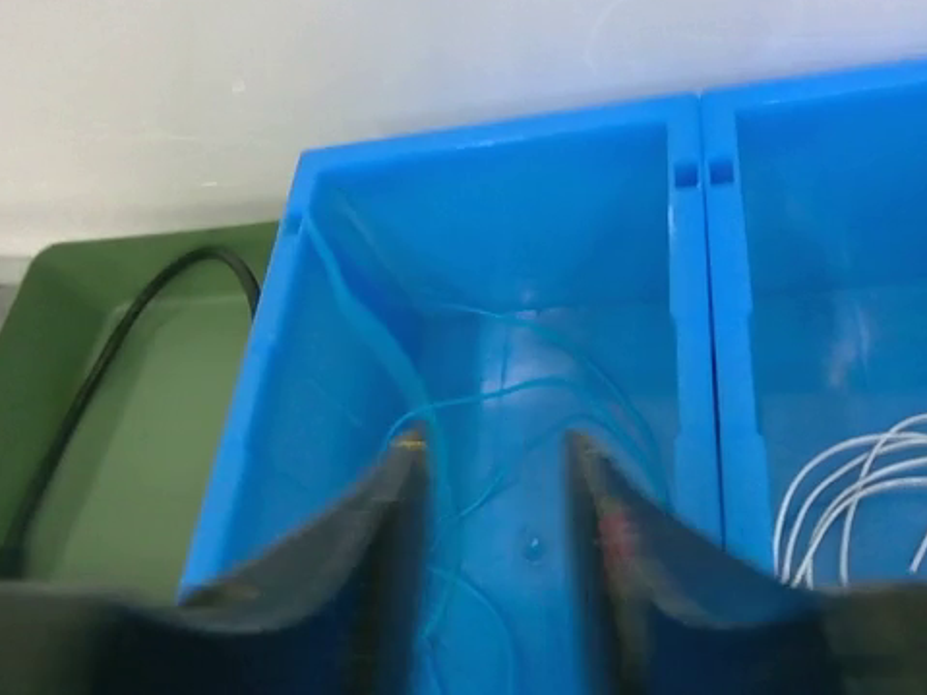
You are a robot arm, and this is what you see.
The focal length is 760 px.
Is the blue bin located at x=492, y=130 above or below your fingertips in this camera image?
In the camera image, the blue bin located at x=492, y=130 is above the fingertips.
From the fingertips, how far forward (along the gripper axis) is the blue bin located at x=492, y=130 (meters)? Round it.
It's 0.15m.
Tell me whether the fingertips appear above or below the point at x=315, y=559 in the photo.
In the photo, the fingertips are above the point at x=315, y=559.
